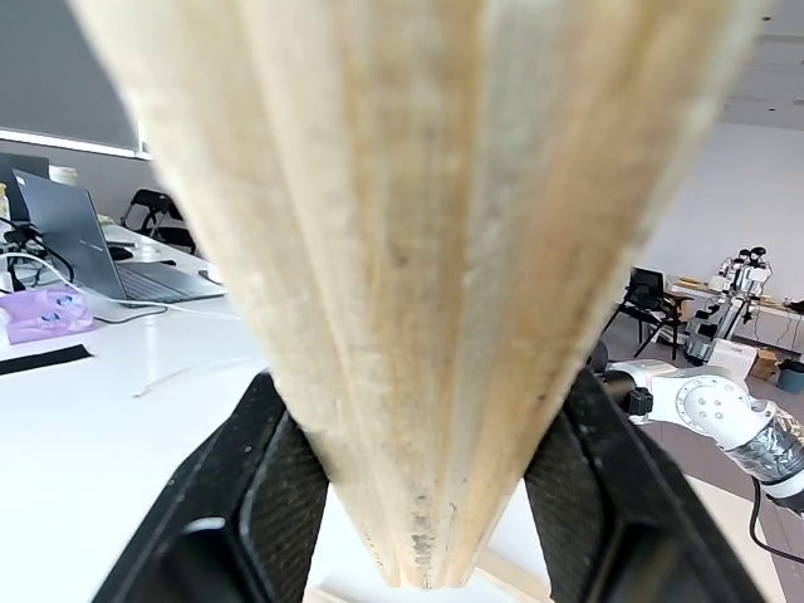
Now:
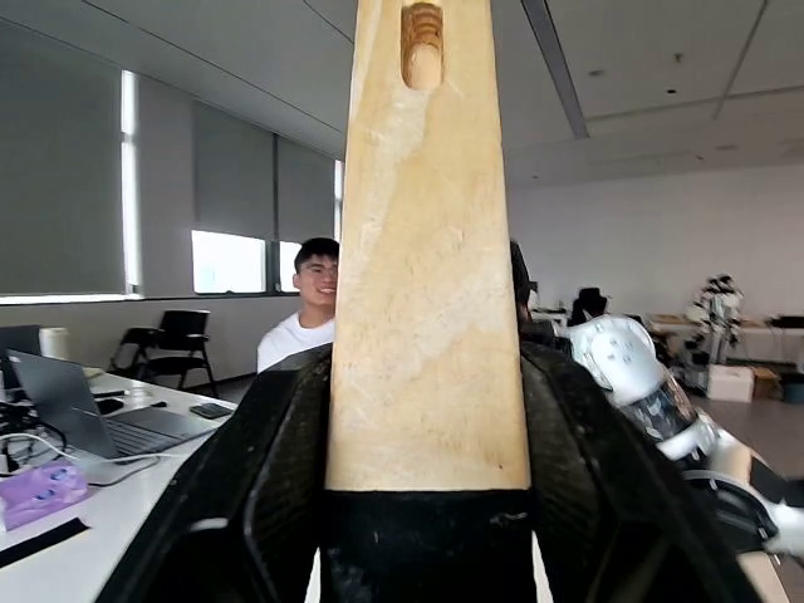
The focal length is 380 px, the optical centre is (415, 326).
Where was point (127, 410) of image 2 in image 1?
[136, 261]
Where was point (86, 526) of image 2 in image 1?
[89, 354]
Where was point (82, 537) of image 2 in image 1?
[85, 362]
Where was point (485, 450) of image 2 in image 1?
moved
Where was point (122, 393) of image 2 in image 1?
[132, 245]
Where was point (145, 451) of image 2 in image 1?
[152, 299]
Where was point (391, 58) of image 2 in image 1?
out of view
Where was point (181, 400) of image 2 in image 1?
[189, 262]
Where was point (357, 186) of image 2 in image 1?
moved
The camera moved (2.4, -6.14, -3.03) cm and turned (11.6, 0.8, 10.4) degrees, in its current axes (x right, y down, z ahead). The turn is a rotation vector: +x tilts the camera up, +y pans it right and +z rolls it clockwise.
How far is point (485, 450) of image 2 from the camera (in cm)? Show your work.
In image 1: it moved, so can't triangulate
Depth ≈ 7.0 cm
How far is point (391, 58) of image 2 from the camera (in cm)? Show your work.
In image 1: out of view, so can't triangulate
Depth ≈ 8.9 cm
